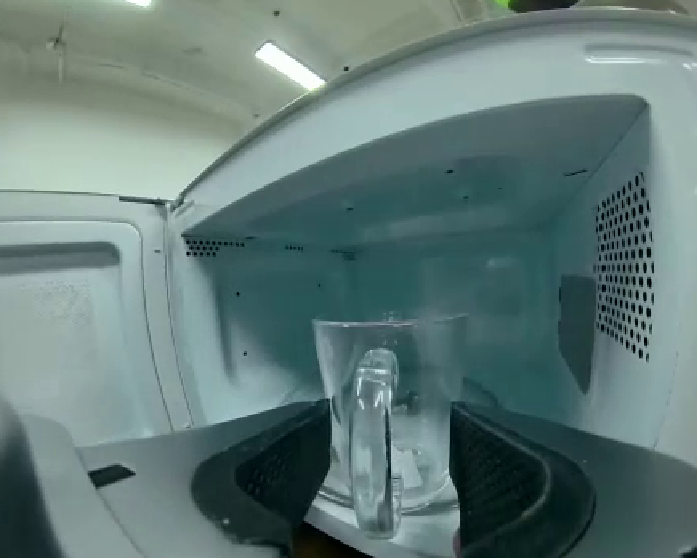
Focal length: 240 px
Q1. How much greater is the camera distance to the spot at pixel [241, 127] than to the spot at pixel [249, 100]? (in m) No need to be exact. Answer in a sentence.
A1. The depth of the spot at pixel [241, 127] minus the depth of the spot at pixel [249, 100] comes out to 0.4 m.

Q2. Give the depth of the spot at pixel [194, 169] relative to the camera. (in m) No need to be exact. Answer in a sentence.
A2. The camera sees the spot at pixel [194, 169] at a depth of 2.7 m.

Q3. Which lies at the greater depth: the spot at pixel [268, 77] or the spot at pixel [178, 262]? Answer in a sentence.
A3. From the camera's viewpoint, the farther of the spot at pixel [268, 77] and the spot at pixel [178, 262] is the spot at pixel [268, 77].

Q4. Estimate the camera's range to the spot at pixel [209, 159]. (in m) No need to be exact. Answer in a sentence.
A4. The spot at pixel [209, 159] lies at roughly 2.8 m from the camera.

